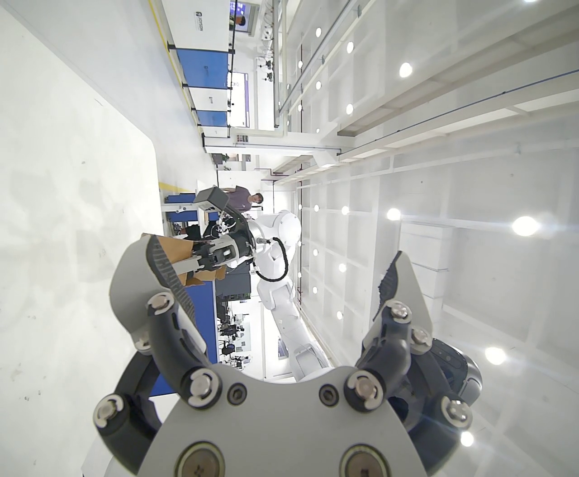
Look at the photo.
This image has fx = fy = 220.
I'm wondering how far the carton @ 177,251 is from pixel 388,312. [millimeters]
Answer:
354 millimeters.
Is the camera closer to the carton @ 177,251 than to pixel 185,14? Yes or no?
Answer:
Yes.
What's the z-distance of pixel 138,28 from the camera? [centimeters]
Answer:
219.5 centimeters.
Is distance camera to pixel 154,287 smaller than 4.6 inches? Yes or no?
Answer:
Yes.
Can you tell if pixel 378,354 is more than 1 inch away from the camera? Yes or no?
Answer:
Yes.
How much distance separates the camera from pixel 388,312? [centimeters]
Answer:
8.3 centimeters.
